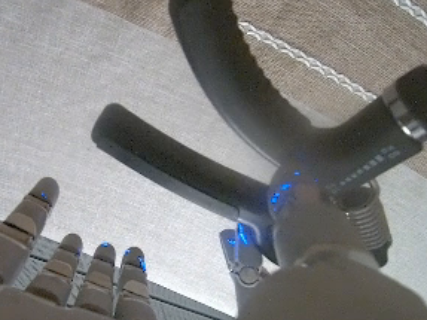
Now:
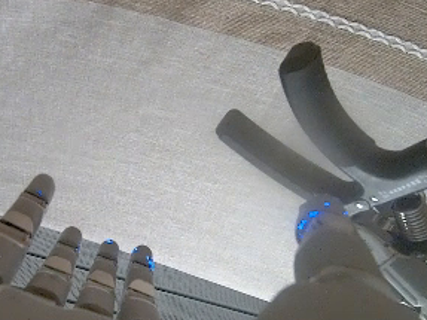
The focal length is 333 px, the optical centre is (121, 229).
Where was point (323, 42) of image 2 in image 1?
[267, 63]
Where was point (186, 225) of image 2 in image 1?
[130, 225]
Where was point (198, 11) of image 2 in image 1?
[149, 13]
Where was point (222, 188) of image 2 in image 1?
[166, 192]
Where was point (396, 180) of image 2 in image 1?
moved
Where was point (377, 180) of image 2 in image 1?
moved
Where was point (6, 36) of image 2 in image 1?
out of view
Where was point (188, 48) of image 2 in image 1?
[138, 49]
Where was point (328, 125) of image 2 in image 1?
moved
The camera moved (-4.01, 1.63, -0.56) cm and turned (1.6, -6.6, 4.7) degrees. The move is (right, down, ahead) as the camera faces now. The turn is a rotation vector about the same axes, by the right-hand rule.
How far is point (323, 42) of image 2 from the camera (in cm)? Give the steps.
Same point in image 1: (267, 63)
Lens distortion: small, but non-square pixels can throw off triangulation
Estimated depth ≈ 50.3 cm
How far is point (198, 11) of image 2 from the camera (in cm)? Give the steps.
Same point in image 1: (149, 13)
Lens distortion: small, but non-square pixels can throw off triangulation
Estimated depth ≈ 49.5 cm
